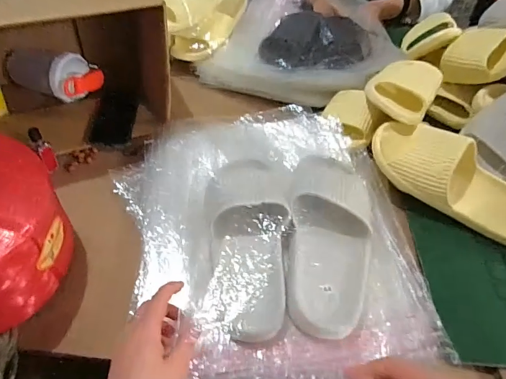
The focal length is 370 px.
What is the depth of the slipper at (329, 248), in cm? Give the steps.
Edges: (334, 159), (323, 339)
Real size across the view: about 24.7 cm
Apparent size = sqrt((334 - 323)^2 + (339 - 159)^2) = 180 px
Distance = focal length * real size / apparent size = 370 * 24.7 / 180 = 50.8 cm
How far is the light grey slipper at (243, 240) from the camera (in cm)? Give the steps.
Edges: (245, 160), (256, 343)
Real size across the view: about 23.4 cm
Apparent size = sqrt((256 - 245)^2 + (343 - 160)^2) = 183 px
Distance = focal length * real size / apparent size = 370 * 23.4 / 183 = 47.3 cm
